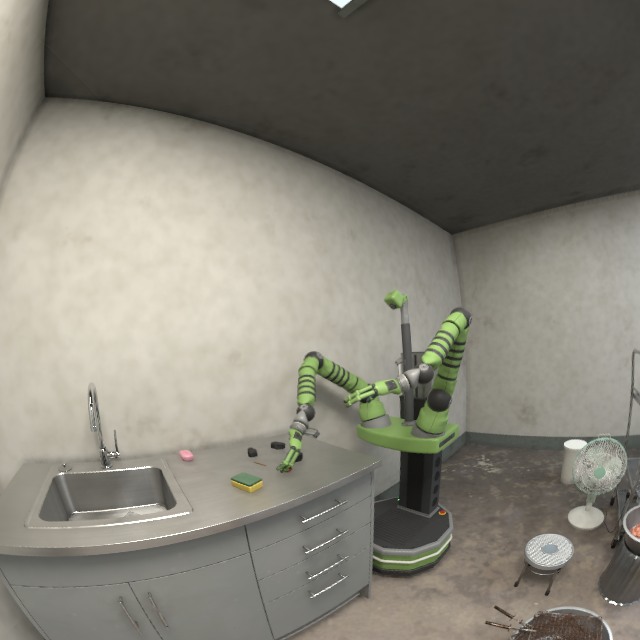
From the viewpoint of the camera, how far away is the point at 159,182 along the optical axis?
1.127m

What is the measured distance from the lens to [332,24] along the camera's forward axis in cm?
73.0

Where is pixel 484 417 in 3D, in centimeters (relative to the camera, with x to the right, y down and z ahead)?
(200.3, 118.7, 289.8)

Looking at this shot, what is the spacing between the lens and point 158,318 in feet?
3.628

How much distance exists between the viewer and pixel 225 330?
131.3cm

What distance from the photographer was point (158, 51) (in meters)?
0.711

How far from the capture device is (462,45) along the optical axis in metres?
0.751

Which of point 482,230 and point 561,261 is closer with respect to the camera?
point 561,261

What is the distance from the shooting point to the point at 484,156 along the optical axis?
1.639 metres

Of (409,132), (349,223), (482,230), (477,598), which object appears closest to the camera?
(477,598)

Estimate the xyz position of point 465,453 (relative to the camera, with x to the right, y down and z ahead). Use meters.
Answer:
(1.692, 1.552, 2.733)

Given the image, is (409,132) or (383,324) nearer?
(409,132)

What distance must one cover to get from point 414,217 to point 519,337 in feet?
5.869

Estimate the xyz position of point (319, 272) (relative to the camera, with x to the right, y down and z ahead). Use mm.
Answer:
(-3, -296, 1742)

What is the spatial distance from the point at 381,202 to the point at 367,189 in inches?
7.47

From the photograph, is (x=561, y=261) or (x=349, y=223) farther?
(x=561, y=261)

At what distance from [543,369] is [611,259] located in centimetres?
144.5

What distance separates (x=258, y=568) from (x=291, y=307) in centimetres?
127.7

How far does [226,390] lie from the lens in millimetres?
1280

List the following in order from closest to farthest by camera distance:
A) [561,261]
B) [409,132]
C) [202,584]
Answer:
[202,584] < [409,132] < [561,261]

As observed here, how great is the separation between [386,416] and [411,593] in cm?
106.9

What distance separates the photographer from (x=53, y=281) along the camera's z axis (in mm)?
794

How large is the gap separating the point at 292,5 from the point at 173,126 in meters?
0.910
